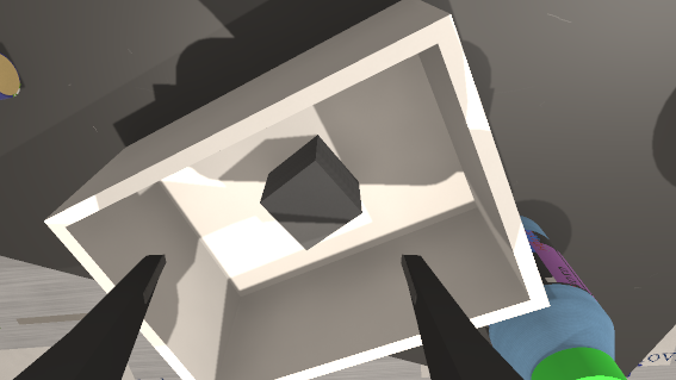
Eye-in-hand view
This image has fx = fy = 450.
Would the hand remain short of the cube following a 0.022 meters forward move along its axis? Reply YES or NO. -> YES
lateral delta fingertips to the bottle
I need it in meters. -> right 0.105
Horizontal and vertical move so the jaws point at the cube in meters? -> right 0.011 / up 0.011
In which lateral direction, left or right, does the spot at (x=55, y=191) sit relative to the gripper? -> left
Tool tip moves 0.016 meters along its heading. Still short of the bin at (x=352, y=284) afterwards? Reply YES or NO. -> YES
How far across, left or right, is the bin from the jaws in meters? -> right 0.032
